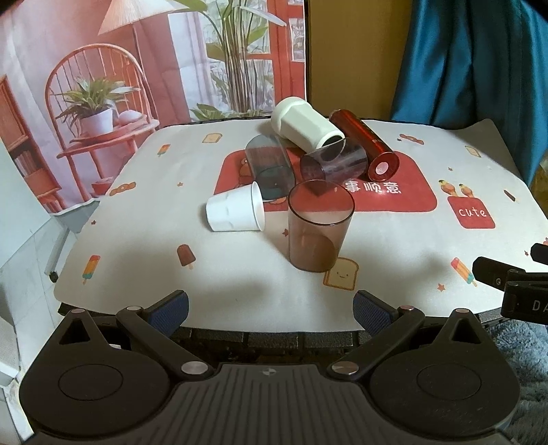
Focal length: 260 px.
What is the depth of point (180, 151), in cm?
49.0
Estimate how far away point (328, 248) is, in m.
0.252
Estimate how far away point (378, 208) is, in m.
0.350
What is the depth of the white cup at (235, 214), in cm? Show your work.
True span: about 5.1 cm
Opposite edges: (231, 190), (238, 230)
Span in the image = sqrt((238 - 231)^2 + (230 - 190)^2) = 41 px
Distance from the camera = focal length * true span / span in the image = 260 * 5.1 / 41 = 32.3 cm
